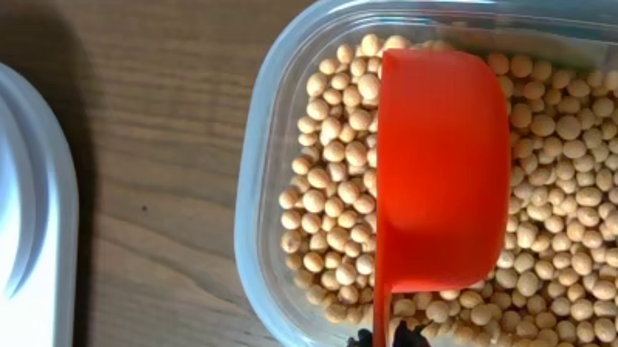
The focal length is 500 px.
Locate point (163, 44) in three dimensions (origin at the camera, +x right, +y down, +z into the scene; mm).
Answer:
(-71, -64, 263)

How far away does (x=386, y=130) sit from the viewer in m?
0.105

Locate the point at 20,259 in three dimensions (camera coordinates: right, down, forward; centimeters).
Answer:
(-13.9, 4.2, 26.1)

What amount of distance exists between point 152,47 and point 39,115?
6.7cm

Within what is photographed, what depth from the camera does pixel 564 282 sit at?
0.488 feet

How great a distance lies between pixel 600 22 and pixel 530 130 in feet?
0.126

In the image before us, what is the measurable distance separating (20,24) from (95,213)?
0.113 m

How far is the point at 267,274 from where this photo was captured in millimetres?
161

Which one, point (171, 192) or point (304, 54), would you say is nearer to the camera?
point (304, 54)

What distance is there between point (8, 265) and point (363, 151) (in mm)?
197

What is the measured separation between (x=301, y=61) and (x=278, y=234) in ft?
0.181

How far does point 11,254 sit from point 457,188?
0.236 metres

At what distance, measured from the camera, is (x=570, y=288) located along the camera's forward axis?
14.7 cm

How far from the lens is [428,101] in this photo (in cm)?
10.7

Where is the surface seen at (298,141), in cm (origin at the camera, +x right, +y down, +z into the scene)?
(-0.3, -1.0, 16.4)

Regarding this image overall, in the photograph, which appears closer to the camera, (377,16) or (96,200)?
(377,16)

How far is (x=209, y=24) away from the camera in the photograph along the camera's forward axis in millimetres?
251

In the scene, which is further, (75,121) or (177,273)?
(75,121)

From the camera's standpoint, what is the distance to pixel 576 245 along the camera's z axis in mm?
150

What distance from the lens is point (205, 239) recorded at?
0.841 feet

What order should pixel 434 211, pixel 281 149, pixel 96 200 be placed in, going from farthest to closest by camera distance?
1. pixel 96 200
2. pixel 281 149
3. pixel 434 211

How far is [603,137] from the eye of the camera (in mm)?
143

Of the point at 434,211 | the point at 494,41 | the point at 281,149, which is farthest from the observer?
the point at 281,149
